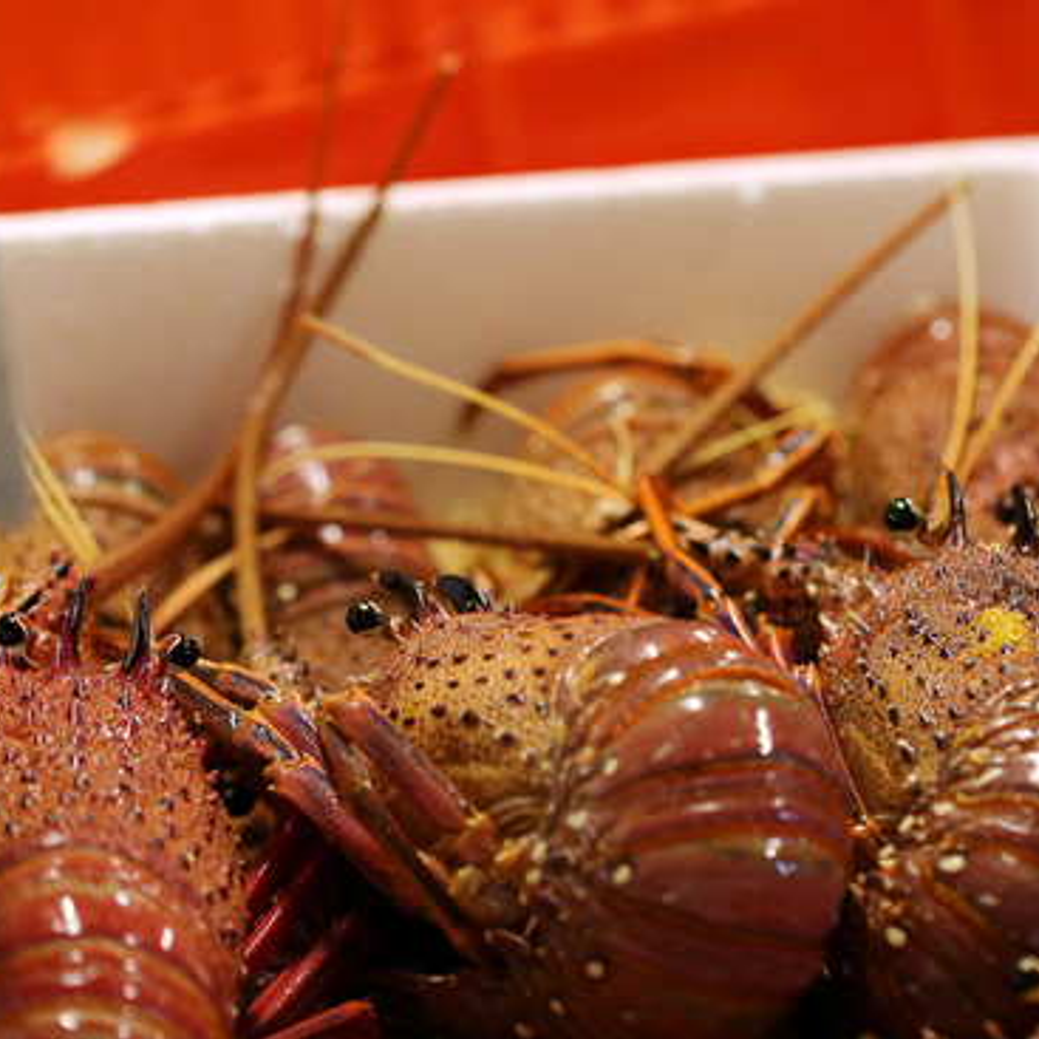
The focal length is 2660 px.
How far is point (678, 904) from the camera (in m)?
0.536
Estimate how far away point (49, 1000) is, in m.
0.518
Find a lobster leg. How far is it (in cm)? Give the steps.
Pixel: (375, 785)
Opposite edges: (202, 666), (488, 952)
Size in the image = √((488 - 202)² + (952 - 666)²) = 404 px
True size ≈ 8.8 cm
Depth = focal length × true size / size in the image = 2660 × 8.8 / 404 = 57.9 cm
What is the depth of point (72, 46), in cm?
101.3
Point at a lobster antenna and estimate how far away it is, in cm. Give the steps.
Pixel: (273, 375)
Opposite edges: (114, 590), (454, 58)
Size in the image = √((454 - 114)² + (590 - 58)²) = 631 px
True size ≈ 18.0 cm
Depth = focal length × true size / size in the image = 2660 × 18.0 / 631 = 75.9 cm
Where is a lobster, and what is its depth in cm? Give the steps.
Pixel: (576, 828)
Opposite edges: (202, 669), (830, 935)
Size in the image = √((830 - 202)² + (935 - 669)²) = 682 px
True size ≈ 14.4 cm
Depth = focal length × true size / size in the image = 2660 × 14.4 / 682 = 56.2 cm
